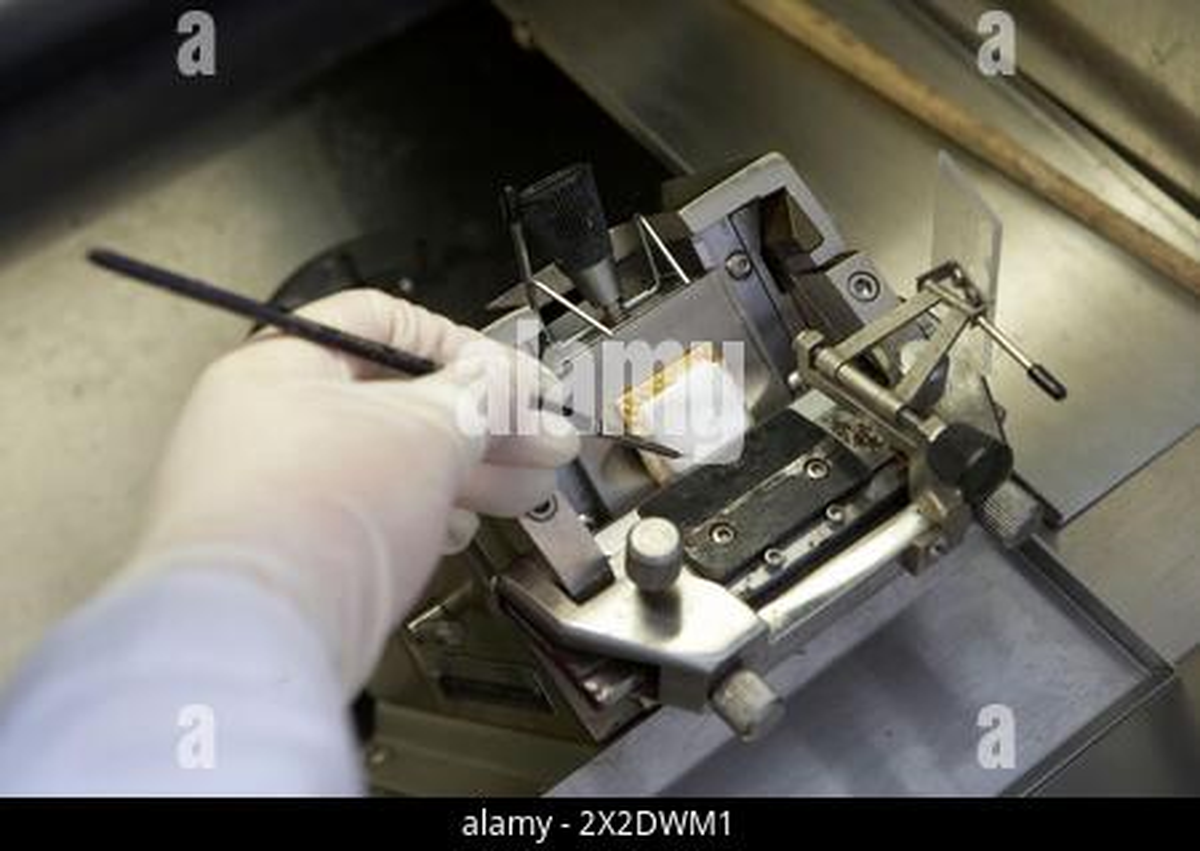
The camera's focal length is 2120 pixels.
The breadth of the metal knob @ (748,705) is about 1.7 cm.
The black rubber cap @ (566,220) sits 71.9 cm from the camera.
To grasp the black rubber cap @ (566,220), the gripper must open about 2.7 cm.
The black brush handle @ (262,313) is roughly 0.6 cm across.
